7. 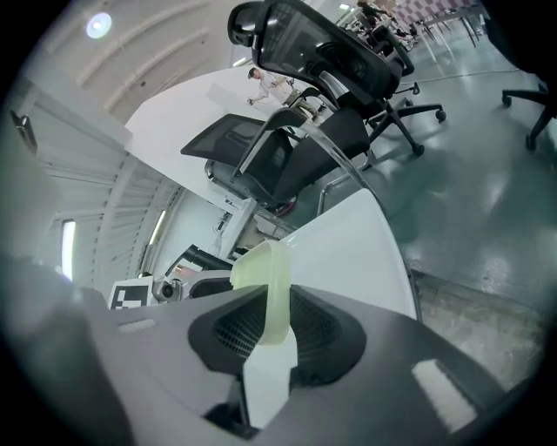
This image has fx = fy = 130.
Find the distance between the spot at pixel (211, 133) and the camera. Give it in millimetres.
approx. 589 millimetres

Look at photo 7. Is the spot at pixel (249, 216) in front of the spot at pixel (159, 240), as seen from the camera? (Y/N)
Y

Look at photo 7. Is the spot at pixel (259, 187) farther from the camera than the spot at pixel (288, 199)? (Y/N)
Y

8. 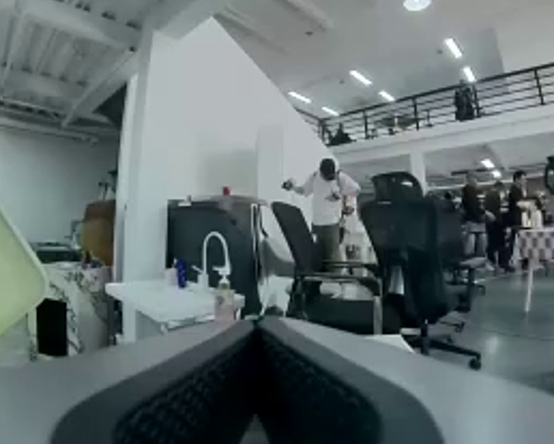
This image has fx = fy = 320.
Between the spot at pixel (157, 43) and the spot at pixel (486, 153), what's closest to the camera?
the spot at pixel (157, 43)

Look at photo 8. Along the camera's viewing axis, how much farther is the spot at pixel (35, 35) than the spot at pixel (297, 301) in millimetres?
approx. 832 millimetres

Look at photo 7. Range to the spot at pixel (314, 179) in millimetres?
approx. 449 millimetres

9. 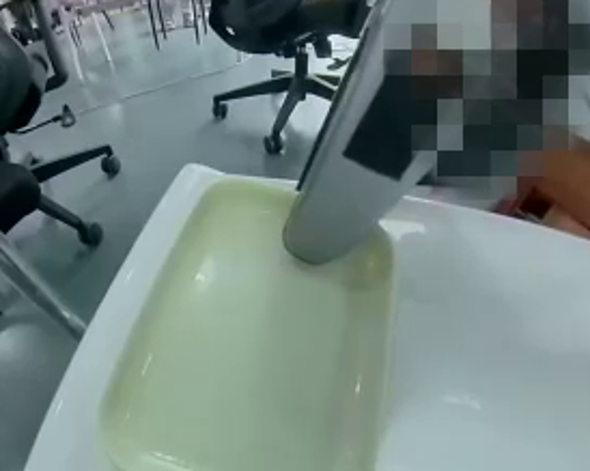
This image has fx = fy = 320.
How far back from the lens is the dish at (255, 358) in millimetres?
approx. 106 millimetres

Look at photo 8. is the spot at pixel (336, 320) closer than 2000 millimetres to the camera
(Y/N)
Y

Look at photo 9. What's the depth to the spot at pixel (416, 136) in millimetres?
approx. 88 millimetres

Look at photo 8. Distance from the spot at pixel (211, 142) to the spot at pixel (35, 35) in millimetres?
approx. 2163 millimetres

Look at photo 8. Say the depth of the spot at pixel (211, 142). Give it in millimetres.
approx. 3482 millimetres

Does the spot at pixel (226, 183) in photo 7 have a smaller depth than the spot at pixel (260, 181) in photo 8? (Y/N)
Y

